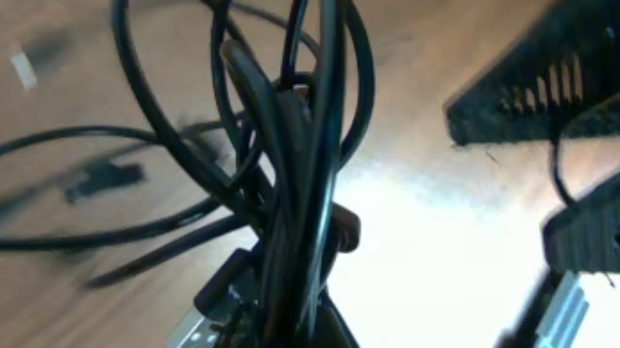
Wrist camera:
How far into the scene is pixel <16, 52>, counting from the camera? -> 35.1 cm
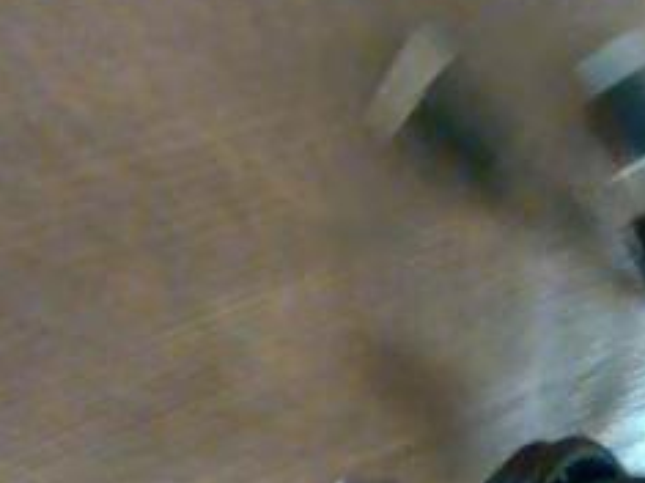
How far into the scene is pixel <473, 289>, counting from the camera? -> 15.5 cm
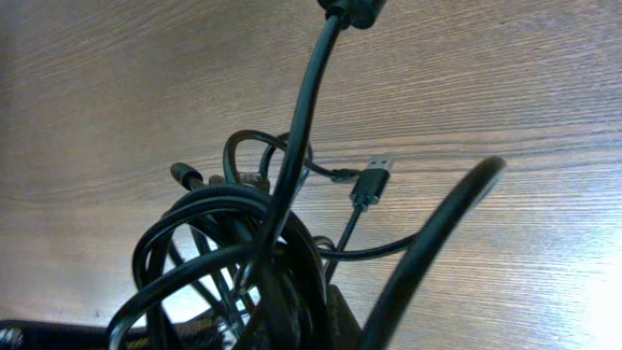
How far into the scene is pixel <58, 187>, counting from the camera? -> 50.5 cm
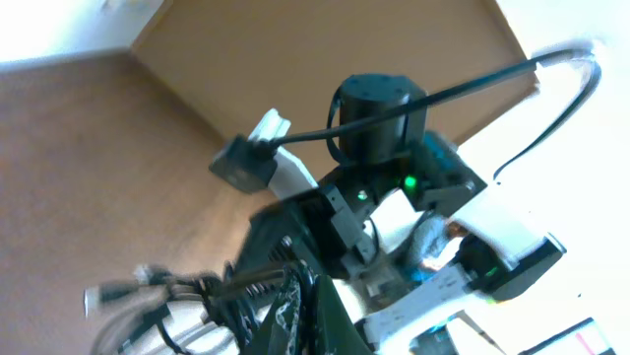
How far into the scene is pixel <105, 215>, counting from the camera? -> 49.6 cm
